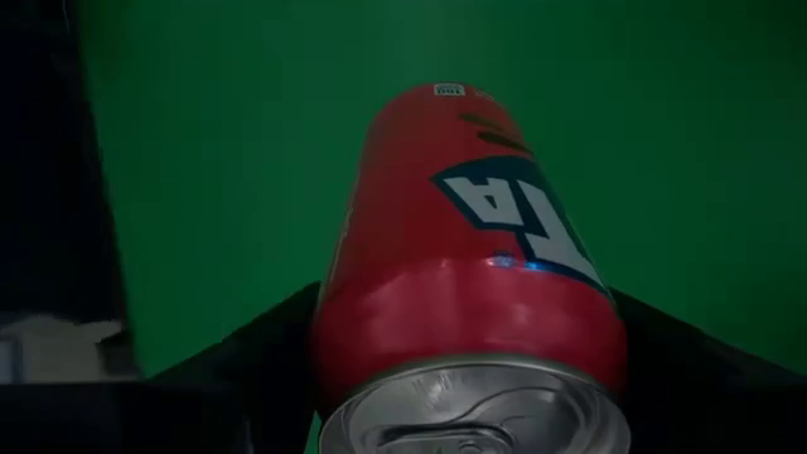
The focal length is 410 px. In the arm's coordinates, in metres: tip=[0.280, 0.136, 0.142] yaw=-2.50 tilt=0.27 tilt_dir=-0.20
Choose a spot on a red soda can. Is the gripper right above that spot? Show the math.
Red soda can: at (467, 252)
Going straight down, the gripper lands at: (446, 297)
Offset right in the picture ≈ 0.006 m
Offset up in the picture ≈ 0.020 m
Picture right, in the arm's axes = (cos(yaw), sin(yaw)) = (cos(-2.50), sin(-2.50)) = (-0.801, -0.598)
Picture up, in the arm's axes = (-sin(yaw), cos(yaw)) = (0.598, -0.801)
Move = offset right * picture right + offset up * picture up = 0.006 * (-0.801, -0.598) + 0.020 * (0.598, -0.801) = (0.007, -0.020) m
New position = tip + move = (0.280, 0.136) + (0.007, -0.020) = (0.287, 0.116) m
Length of the move = sqrt(0.007^2 + (-0.020)^2) = 0.021 m
Lined up (within 0.02 m)? 0.021 >= 0.02, so no
